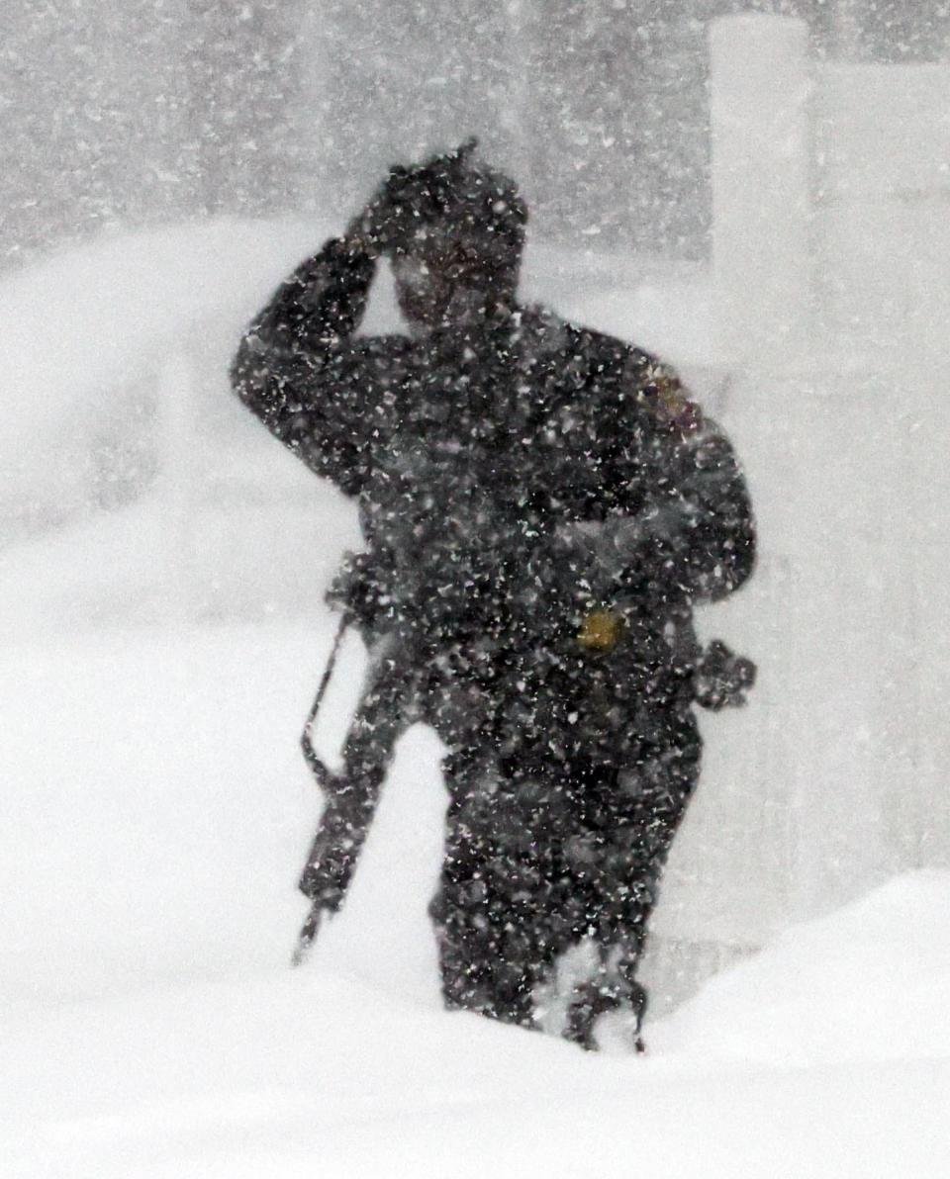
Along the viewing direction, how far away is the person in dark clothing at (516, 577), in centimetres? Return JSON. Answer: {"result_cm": 390.5}
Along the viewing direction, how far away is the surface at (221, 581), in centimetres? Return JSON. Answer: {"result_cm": 527.7}
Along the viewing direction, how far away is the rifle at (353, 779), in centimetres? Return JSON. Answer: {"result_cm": 401.4}
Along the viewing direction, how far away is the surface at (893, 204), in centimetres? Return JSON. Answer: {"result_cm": 459.7}
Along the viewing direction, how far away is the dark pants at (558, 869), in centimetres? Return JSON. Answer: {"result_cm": 392.3}
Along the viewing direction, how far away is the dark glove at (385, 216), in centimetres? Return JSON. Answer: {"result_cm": 396.6}
